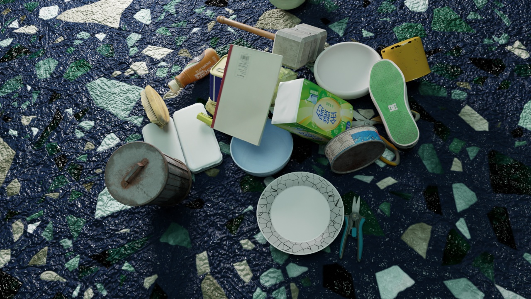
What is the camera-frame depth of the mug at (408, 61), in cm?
96.3
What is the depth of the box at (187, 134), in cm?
100.4
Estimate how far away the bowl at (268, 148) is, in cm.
92.5
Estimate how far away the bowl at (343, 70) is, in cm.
100.2
